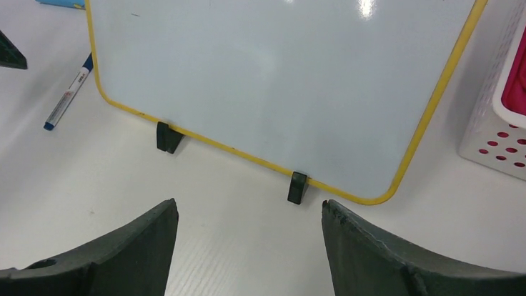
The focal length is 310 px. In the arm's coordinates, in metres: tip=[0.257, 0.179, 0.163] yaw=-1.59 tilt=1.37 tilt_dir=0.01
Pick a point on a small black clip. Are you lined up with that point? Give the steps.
Small black clip: pixel (168, 136)
Spot straight below the gripper: (272, 264)
Gap right in the image ≈ -0.108 m
Gap up in the image ≈ 0.132 m
Image right, in the arm's axes = (cos(yaw), sin(yaw)) = (cos(-1.59), sin(-1.59)) = (-0.019, -1.000)
Image up, in the arm's axes = (-sin(yaw), cos(yaw)) = (1.000, -0.019)
Move = gap right × image right + gap up × image up = -0.108 × (-0.019, -1.000) + 0.132 × (1.000, -0.019) = (0.134, 0.105) m
Goal = tip + move = (0.257, 0.179) + (0.134, 0.105) = (0.391, 0.284) m
Length of the move = √(0.134² + 0.105²) = 0.170 m
Lined up (within 0.02 m)? 0.170 ≥ 0.02, so no
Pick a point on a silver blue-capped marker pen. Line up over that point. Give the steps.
Silver blue-capped marker pen: pixel (69, 94)
Spot straight below the gripper: (272, 264)
Gap right in the image ≈ -0.266 m
Gap up in the image ≈ 0.225 m
Image right, in the arm's axes = (cos(yaw), sin(yaw)) = (cos(-1.59), sin(-1.59)) = (-0.019, -1.000)
Image up, in the arm's axes = (-sin(yaw), cos(yaw)) = (1.000, -0.019)
Move = gap right × image right + gap up × image up = -0.266 × (-0.019, -1.000) + 0.225 × (1.000, -0.019) = (0.230, 0.262) m
Goal = tip + move = (0.257, 0.179) + (0.230, 0.262) = (0.487, 0.441) m
Length of the move = √(0.230² + 0.262²) = 0.349 m
Lined up to begin with (within 0.02 m)? 0.349 ≥ 0.02, so no
